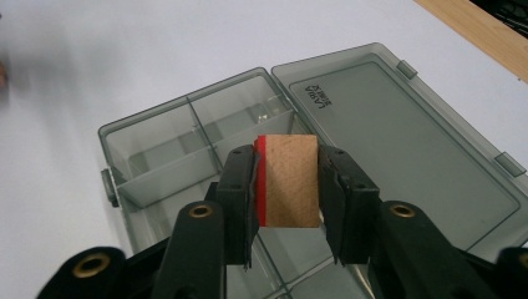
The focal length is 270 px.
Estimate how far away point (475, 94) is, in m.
0.262
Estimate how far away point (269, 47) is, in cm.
28.6
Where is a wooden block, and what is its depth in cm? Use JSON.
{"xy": [287, 172], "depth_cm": 9.1}
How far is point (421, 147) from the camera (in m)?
0.224
